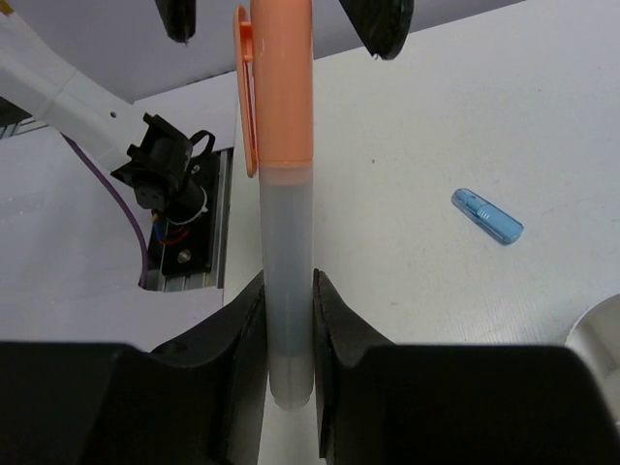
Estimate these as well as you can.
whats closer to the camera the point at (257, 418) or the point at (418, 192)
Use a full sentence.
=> In the depth comparison of the point at (257, 418) and the point at (418, 192), the closer one is the point at (257, 418).
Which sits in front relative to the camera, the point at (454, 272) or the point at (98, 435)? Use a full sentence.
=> In the depth comparison of the point at (454, 272) and the point at (98, 435), the closer one is the point at (98, 435).
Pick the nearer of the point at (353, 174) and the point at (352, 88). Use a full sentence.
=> In this photo, of the point at (353, 174) and the point at (352, 88), the one closer to the camera is the point at (353, 174).
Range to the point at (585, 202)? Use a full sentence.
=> In camera coordinates, the point at (585, 202) has a depth of 403 mm.
